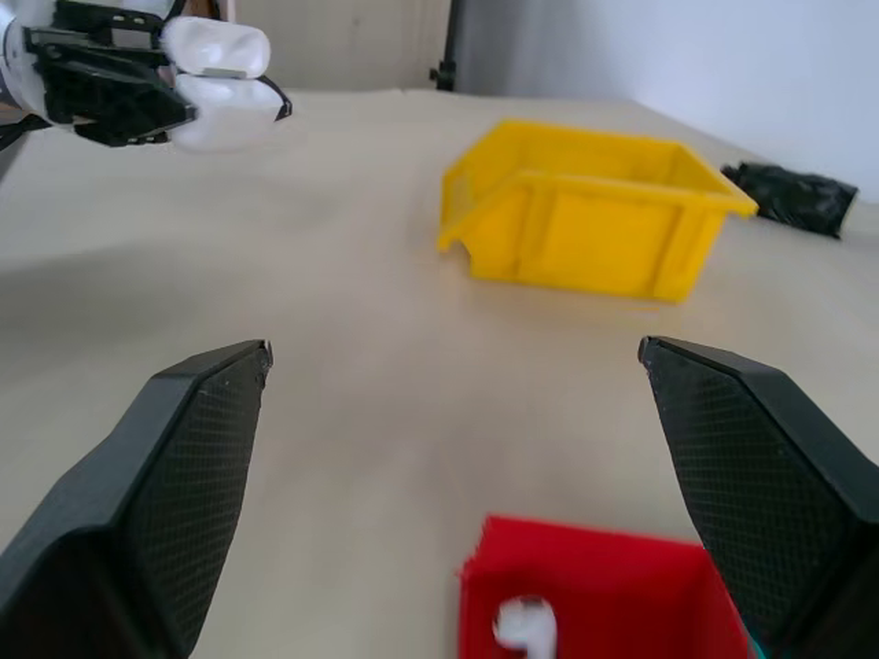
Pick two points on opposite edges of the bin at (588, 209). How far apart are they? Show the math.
Real size ≈ 19.3 cm
Opposite edges: (442, 191), (721, 227)
Size in the image = sqrt((721 - 442)^2 + (227 - 191)^2) = 281 px
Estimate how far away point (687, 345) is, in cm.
9.4
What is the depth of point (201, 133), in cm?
26.3
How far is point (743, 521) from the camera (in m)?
0.071
